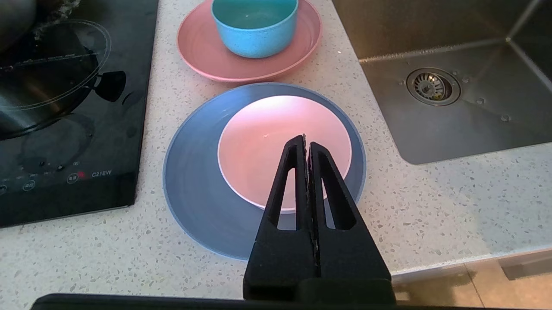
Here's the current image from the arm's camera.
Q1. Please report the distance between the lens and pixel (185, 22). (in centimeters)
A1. 44.3 cm

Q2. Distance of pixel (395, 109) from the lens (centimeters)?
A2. 61.8 cm

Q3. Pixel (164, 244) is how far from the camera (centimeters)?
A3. 28.7 cm

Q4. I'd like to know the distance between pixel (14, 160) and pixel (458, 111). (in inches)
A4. 30.5 in

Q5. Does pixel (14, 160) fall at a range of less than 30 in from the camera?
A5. Yes

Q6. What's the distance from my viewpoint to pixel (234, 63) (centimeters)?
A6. 42.2 cm

